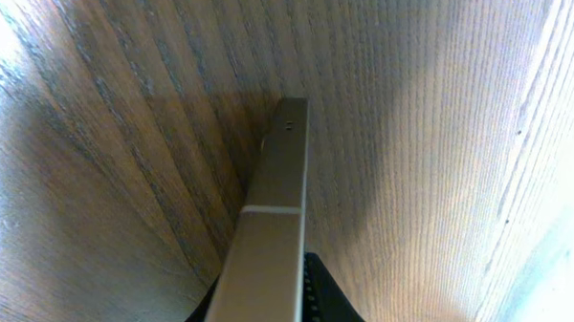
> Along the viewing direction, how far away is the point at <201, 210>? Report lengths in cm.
about 8.6 cm
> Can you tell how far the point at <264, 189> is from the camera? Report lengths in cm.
about 6.4 cm
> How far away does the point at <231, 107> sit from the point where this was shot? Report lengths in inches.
about 3.1 in
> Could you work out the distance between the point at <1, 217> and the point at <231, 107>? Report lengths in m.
about 0.053 m
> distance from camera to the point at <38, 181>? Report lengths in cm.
about 6.2 cm
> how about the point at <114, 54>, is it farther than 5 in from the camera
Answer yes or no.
no
